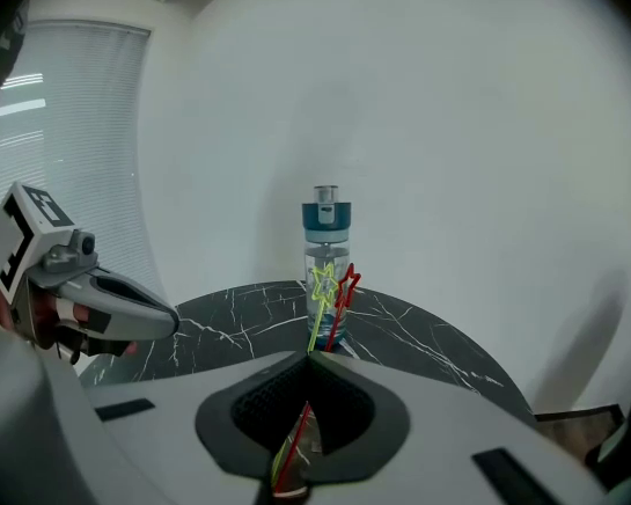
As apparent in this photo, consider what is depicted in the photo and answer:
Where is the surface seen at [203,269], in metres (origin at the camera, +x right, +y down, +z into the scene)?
(-0.557, 0.077, 0.774)

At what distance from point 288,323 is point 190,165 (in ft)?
2.60

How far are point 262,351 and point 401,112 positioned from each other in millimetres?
675

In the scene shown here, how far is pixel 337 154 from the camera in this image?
50.8 cm

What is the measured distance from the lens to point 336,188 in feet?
0.72

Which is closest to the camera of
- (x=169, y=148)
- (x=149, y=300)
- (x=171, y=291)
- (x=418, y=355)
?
(x=149, y=300)

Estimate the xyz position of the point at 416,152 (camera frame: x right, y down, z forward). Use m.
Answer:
(0.278, -0.281, 0.416)

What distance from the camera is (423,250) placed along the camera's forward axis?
47.8cm

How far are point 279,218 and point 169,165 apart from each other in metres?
0.67

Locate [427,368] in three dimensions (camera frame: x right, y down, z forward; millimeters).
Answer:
(183, 184, 219)

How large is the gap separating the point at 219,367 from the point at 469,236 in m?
0.67

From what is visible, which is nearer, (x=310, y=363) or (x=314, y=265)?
(x=310, y=363)

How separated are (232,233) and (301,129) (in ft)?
1.54

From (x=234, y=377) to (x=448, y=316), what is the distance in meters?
0.67

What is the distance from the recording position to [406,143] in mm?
419

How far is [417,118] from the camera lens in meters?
0.39

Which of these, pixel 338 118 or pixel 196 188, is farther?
pixel 196 188

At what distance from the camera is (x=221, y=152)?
59.3 cm

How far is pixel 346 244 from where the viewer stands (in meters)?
0.24

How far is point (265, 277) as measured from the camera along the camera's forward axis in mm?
695

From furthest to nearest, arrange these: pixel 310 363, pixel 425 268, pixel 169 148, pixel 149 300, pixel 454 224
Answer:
pixel 169 148
pixel 425 268
pixel 454 224
pixel 149 300
pixel 310 363

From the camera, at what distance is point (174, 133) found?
2.022 feet

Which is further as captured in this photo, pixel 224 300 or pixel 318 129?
pixel 318 129
